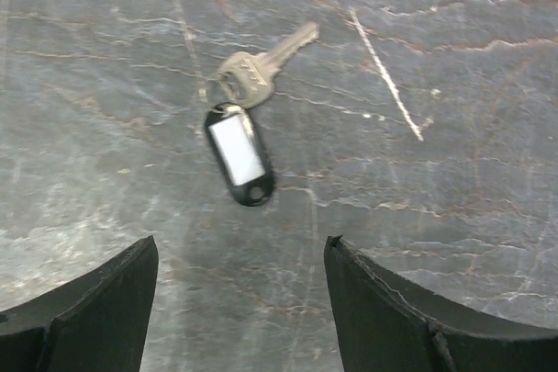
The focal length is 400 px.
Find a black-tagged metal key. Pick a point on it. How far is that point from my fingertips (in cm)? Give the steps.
Where the fingertips would meet: pixel (240, 246), depth: about 15.0 cm
Black-tagged metal key: pixel (237, 145), depth: about 17.9 cm
Forward = object depth - fingertip depth = 17.9 - 15.0 = 2.9 cm
Right of the fingertips: about -0.2 cm
Down from the fingertips: about -4.2 cm
Distance = sqrt(forward^2 + right^2 + down^2) = sqrt(2.9^2 + (-0.2)^2 + (-4.2)^2) = 5.1 cm
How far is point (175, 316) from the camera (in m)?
0.179
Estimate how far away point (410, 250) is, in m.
0.184
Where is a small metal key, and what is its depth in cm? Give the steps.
Position in the image: (248, 67)
Edges: (225, 92), (319, 33)
Apparent size = sqrt((319 - 225)^2 + (92 - 33)^2) = 111 px
True size: about 5.2 cm
Depth = focal length * true size / apparent size = 400 * 5.2 / 111 = 18.7 cm
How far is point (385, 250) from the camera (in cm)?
18.3
